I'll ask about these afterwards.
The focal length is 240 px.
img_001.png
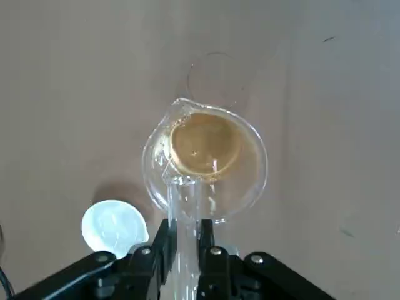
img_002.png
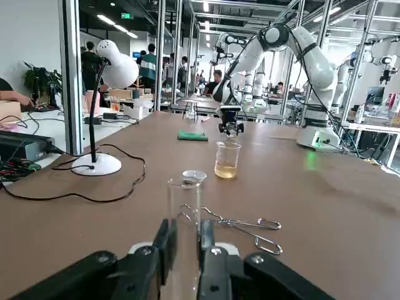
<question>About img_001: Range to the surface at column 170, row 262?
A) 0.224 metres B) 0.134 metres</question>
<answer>B)</answer>
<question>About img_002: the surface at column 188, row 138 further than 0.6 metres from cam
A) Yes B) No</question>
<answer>A)</answer>
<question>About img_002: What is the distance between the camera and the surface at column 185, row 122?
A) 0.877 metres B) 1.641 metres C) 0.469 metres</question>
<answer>B)</answer>
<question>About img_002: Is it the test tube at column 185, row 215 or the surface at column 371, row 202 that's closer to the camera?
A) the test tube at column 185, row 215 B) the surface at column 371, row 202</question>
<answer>A)</answer>
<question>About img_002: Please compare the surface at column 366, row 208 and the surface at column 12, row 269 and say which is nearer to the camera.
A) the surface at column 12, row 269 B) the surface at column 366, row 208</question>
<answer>A)</answer>
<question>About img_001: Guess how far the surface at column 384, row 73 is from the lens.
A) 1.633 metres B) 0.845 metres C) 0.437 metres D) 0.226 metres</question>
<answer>D)</answer>
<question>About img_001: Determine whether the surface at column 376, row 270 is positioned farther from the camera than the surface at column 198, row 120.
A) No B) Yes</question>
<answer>B)</answer>
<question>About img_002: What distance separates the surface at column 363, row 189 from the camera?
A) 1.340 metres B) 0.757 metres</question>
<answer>B)</answer>
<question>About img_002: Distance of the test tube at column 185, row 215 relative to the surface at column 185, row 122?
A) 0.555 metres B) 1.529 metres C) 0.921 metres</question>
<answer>B)</answer>
